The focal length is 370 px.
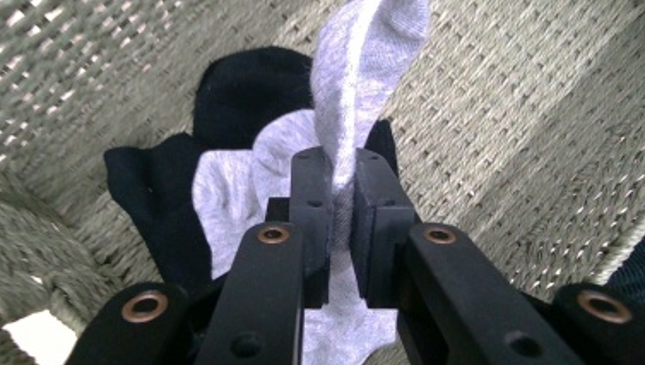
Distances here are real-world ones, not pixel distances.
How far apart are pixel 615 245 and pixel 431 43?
154 millimetres

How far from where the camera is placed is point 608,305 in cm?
6.2

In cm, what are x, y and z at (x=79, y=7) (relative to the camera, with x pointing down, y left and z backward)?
(-7.8, 10.9, -16.1)

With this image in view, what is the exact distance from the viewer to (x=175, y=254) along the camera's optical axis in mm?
177

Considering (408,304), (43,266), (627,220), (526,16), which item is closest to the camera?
(408,304)

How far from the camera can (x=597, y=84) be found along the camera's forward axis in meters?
0.256

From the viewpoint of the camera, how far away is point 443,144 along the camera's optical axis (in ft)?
0.789

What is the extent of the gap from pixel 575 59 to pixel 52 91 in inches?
12.65

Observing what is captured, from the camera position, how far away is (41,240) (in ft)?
0.564

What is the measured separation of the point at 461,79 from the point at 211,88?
0.524 ft

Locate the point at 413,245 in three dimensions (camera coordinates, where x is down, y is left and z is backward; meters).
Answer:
(0.013, -0.018, -0.076)

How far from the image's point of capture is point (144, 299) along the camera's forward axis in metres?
0.060

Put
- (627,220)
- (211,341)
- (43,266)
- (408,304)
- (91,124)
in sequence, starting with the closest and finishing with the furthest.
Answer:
(211,341)
(408,304)
(43,266)
(627,220)
(91,124)

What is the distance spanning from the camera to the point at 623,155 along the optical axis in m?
0.229

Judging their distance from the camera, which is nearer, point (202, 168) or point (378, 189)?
point (378, 189)

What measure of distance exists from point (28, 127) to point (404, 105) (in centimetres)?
21.4

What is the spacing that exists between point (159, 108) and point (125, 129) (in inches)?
0.93

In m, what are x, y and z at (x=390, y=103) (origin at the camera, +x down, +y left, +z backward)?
(-0.050, -0.043, -0.239)

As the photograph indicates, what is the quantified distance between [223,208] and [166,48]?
0.125 meters

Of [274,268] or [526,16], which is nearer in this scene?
[274,268]

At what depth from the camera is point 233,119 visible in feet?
0.678

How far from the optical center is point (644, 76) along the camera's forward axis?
0.260 m

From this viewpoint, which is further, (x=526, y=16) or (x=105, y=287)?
(x=526, y=16)
